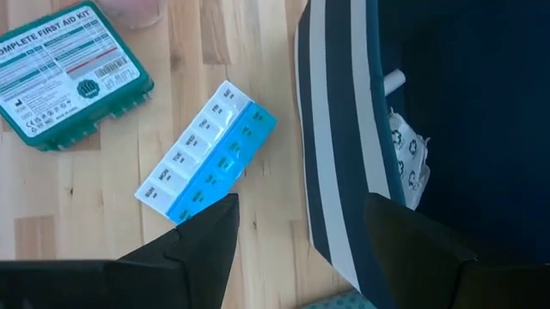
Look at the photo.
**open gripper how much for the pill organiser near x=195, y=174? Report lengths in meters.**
0.089 meters.

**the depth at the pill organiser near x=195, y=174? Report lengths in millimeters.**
352 millimeters.

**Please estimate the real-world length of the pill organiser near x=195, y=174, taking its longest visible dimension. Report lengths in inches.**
7.3 inches.

